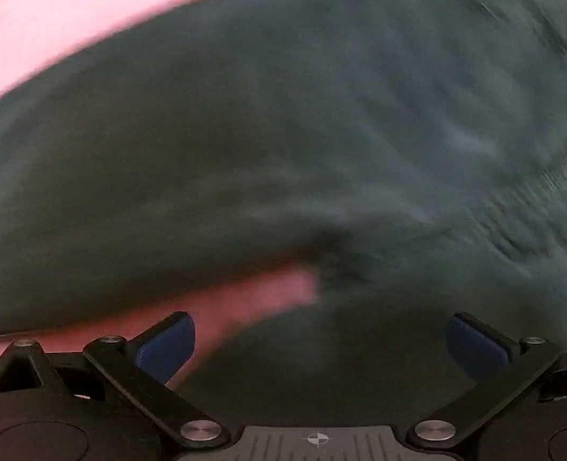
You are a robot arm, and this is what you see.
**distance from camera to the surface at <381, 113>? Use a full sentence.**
Along the camera's viewing axis, the surface at <381, 113> is 0.202 m out.

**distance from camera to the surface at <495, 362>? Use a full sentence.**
Along the camera's viewing axis, the surface at <495, 362> is 0.091 m out.

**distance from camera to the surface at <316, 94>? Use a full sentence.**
Along the camera's viewing axis, the surface at <316, 94> is 0.210 m out.

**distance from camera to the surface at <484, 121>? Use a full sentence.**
Along the camera's viewing axis, the surface at <484, 121> is 0.193 m out.

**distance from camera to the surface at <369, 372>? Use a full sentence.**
Along the camera's viewing axis, the surface at <369, 372> is 0.167 m out.

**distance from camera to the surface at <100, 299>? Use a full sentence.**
Along the camera's viewing axis, the surface at <100, 299> is 0.197 m out.

